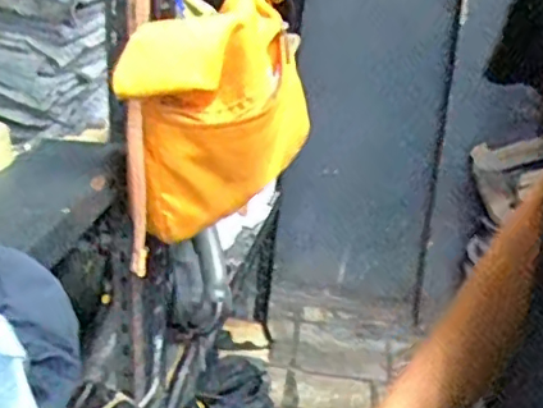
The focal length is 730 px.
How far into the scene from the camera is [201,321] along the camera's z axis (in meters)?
0.92

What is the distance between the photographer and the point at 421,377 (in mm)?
544

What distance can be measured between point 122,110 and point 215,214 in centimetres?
12.4

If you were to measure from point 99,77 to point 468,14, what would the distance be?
1.72m

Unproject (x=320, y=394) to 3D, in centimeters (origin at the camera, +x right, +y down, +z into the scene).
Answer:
(14.8, 57.4, 221.4)

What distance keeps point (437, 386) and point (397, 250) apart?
229.6 centimetres

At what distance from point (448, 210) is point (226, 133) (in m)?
1.94

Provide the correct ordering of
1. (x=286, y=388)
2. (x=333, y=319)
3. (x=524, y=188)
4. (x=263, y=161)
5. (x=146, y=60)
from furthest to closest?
(x=333, y=319), (x=286, y=388), (x=524, y=188), (x=263, y=161), (x=146, y=60)

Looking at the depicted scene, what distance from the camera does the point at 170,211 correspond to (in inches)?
22.66

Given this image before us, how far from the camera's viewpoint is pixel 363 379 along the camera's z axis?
2.35 meters

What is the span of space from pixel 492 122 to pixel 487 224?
0.33 metres

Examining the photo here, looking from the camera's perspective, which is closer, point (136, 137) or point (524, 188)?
point (136, 137)

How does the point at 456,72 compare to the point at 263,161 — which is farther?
the point at 456,72

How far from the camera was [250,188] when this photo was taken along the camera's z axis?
606 millimetres

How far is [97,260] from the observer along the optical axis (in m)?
0.64

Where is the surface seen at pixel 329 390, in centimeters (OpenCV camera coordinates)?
(17.7, 56.8, 223.6)

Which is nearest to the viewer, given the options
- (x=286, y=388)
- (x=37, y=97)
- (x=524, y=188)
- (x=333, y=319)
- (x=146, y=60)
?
(x=146, y=60)

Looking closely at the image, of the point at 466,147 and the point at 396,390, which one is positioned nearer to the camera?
the point at 396,390

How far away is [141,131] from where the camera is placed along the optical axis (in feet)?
1.79

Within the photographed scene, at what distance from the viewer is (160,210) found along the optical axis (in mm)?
572

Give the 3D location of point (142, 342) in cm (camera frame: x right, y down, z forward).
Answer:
(-12.0, 12.8, 67.7)

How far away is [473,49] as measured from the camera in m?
2.23

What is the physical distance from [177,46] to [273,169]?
16.2 centimetres
